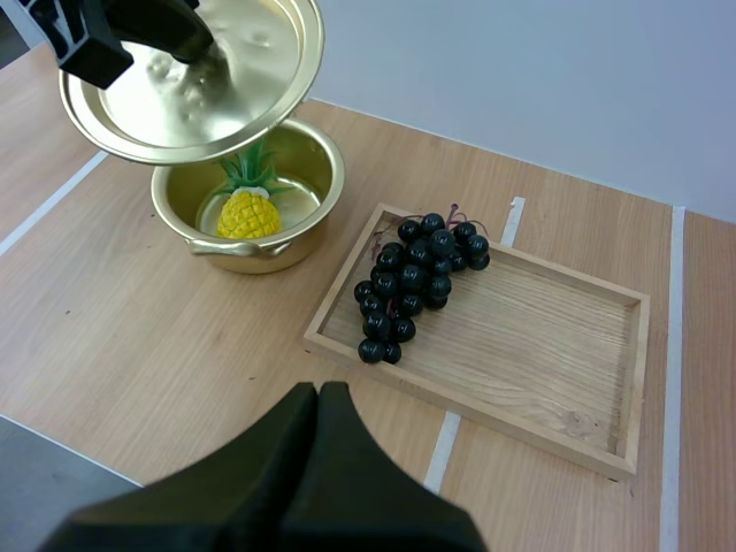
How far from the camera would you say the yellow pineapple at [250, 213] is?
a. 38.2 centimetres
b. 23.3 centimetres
a
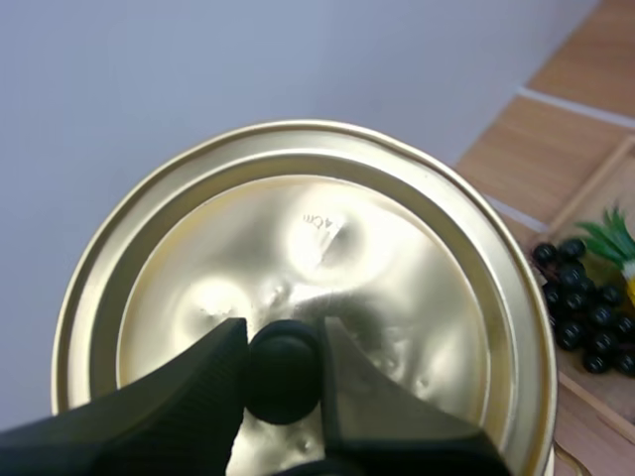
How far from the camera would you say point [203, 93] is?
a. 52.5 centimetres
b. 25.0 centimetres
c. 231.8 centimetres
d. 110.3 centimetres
b
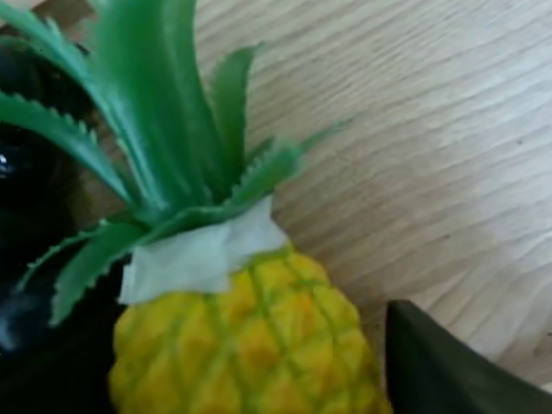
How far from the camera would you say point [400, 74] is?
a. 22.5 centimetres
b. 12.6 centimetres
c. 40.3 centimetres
b
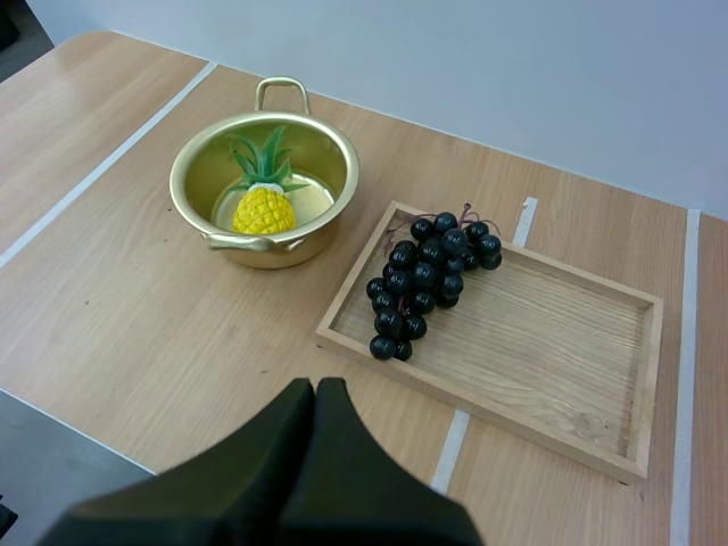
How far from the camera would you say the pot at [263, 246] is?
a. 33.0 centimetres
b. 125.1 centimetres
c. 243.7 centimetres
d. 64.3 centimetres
a
